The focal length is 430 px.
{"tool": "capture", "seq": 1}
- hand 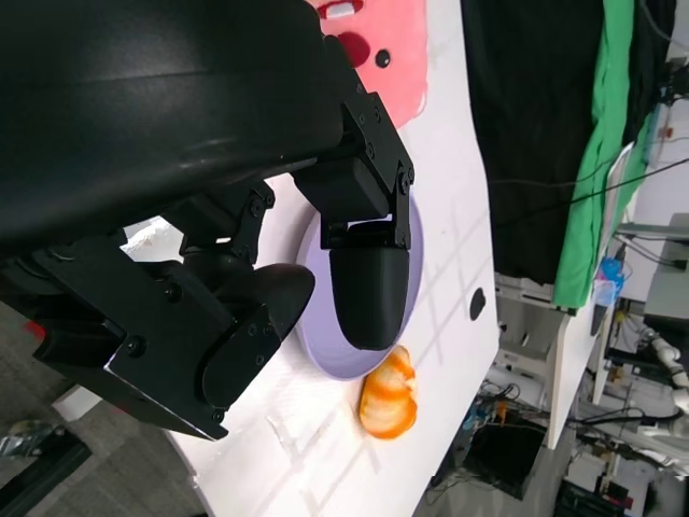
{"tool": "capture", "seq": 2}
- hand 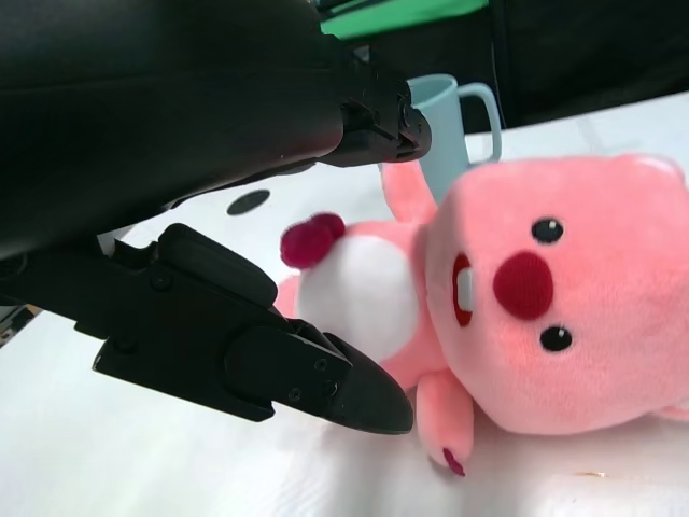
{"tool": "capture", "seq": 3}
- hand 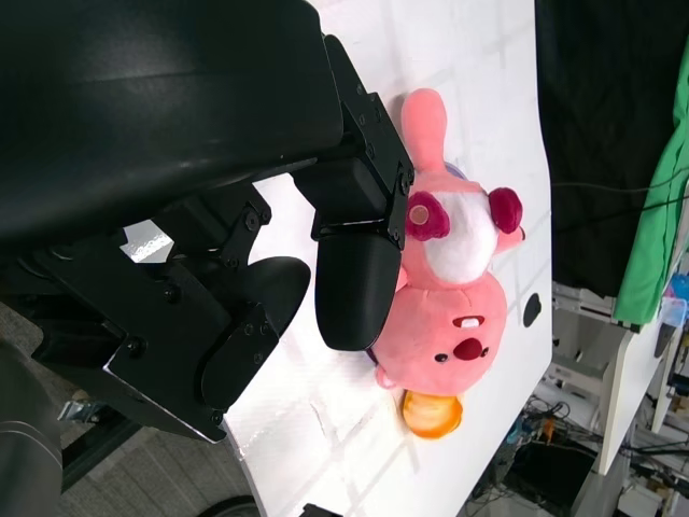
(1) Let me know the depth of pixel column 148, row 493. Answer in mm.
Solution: 1036 mm
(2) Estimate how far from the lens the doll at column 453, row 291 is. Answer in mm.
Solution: 325 mm
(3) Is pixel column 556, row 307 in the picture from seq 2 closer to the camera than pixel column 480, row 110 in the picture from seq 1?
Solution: Yes
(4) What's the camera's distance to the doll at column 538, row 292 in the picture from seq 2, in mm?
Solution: 139 mm
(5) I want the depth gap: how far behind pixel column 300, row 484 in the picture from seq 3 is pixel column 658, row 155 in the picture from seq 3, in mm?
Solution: 382 mm
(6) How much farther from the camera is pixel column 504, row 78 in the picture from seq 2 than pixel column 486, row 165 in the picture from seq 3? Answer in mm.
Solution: 280 mm
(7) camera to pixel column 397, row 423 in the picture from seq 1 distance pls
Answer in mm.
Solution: 486 mm
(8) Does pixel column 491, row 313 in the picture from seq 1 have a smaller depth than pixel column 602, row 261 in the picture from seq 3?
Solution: Yes
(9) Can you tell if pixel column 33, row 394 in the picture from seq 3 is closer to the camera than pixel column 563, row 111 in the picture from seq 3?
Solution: Yes
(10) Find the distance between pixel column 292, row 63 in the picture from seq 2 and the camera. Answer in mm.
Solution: 80 mm
